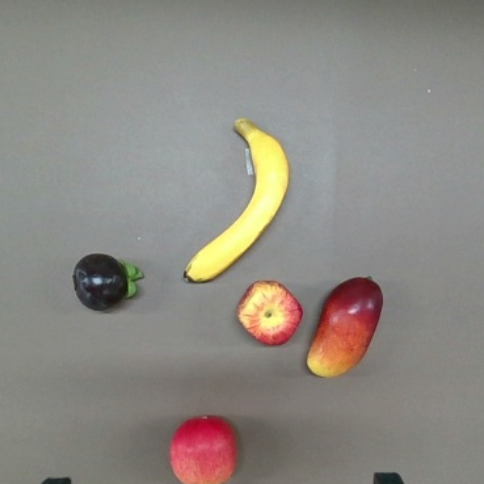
What's the grasp width for the small dark purple fruit at <104, 278>? (in cm)
6.7 cm
What's the camera's distance to the yellow banana at <230, 245>? (in cm)
55.9 cm
Say the depth of the small dark purple fruit at <104, 278>. (in cm)
54.4 cm
